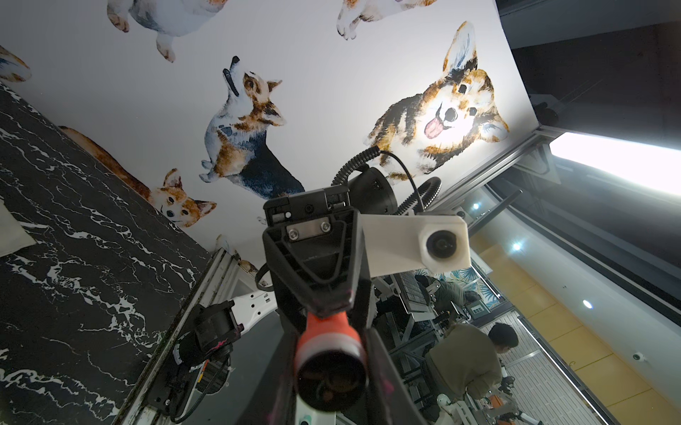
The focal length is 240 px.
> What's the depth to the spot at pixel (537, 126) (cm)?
60.1 centimeters
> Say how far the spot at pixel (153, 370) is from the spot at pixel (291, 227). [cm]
47.7 centimeters
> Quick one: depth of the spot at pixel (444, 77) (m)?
0.558 meters
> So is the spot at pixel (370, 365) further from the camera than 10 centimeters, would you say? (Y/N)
N
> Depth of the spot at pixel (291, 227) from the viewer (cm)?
15.8 centimeters
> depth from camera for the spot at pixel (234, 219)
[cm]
70.1 centimeters
